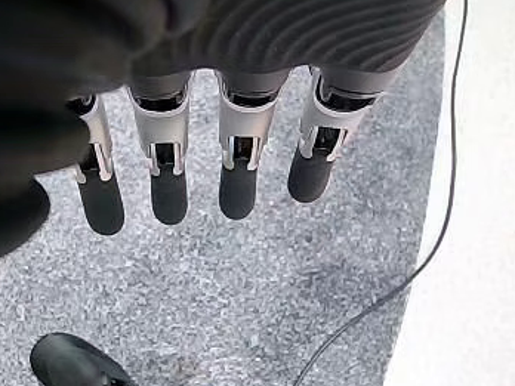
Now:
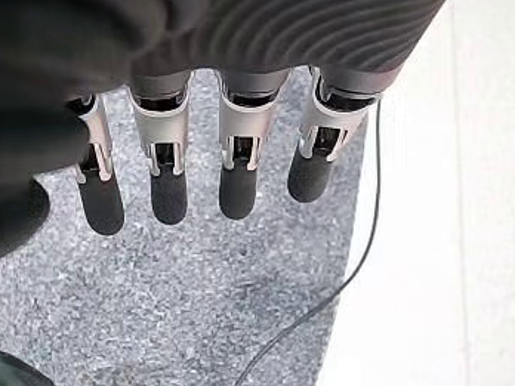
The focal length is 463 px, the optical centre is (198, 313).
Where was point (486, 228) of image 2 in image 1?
out of view
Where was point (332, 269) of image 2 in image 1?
[403, 256]
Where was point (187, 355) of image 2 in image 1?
[251, 343]
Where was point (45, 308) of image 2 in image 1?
[113, 294]
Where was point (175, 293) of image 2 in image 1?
[239, 281]
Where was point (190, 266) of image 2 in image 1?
[254, 254]
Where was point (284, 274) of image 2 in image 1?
[352, 261]
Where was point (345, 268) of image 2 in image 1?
[417, 255]
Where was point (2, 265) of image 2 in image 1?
[70, 253]
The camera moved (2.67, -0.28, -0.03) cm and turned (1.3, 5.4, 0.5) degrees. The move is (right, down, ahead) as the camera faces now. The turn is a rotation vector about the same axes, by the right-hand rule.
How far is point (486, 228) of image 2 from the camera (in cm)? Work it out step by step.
Same point in image 1: out of view, so can't triangulate
Depth by eye: about 74.9 cm
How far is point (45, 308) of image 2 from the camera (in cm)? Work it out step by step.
Same point in image 1: (113, 294)
Lens distortion: small
Corrected for the turn = (113, 294) rotated by (-1.3, -5.4, -0.5) degrees = (67, 305)
Shift in x = 67 - 45 = 22 px
Pixels from centre = 67 - 198 = -131 px
Depth = (focal length * move right - pixels from centre * move ahead) / shift = (463 * 2.67 - (-131) * (-0.03)) / 22 = (1236.21 - 3.93) / 22 = 1232.28 / 22 = 56.0 cm
